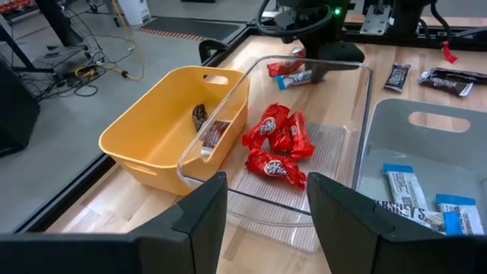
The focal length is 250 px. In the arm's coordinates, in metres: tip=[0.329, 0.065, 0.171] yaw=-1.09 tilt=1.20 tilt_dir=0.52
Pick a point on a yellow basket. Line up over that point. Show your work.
Yellow basket: at (146, 140)
Where the gripper would land: below the picture
Error right in the picture ≈ -0.177 m
Error up in the picture ≈ 0.210 m
Picture right, in the arm's axes = (cos(yaw), sin(yaw)) = (cos(-1.09), sin(-1.09)) = (0.462, -0.887)
Picture up, in the arm's axes = (-sin(yaw), cos(yaw)) = (0.887, 0.462)
Move = error right × picture right + error up × picture up = -0.177 × (0.462, -0.887) + 0.210 × (0.887, 0.462) = (0.104, 0.254) m
New position = tip + move = (0.329, 0.065) + (0.104, 0.254) = (0.433, 0.319) m
Distance to move = √(0.104² + 0.254²) = 0.274 m
Lined up already (within 0.02 m)? 0.274 ≥ 0.02, so no
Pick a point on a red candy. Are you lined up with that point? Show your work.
Red candy: at (268, 164)
Where the gripper would land: below the picture
Error right in the picture ≈ 0.004 m
Error up in the picture ≈ 0.148 m
Picture right, in the arm's axes = (cos(yaw), sin(yaw)) = (cos(-1.09), sin(-1.09)) = (0.462, -0.887)
Picture up, in the arm's axes = (-sin(yaw), cos(yaw)) = (0.887, 0.462)
Move = error right × picture right + error up × picture up = 0.004 × (0.462, -0.887) + 0.148 × (0.887, 0.462) = (0.133, 0.065) m
New position = tip + move = (0.329, 0.065) + (0.133, 0.065) = (0.462, 0.130) m
Distance to move = √(0.133² + 0.065²) = 0.148 m
Lined up (within 0.02 m)? 0.148 ≥ 0.02, so no
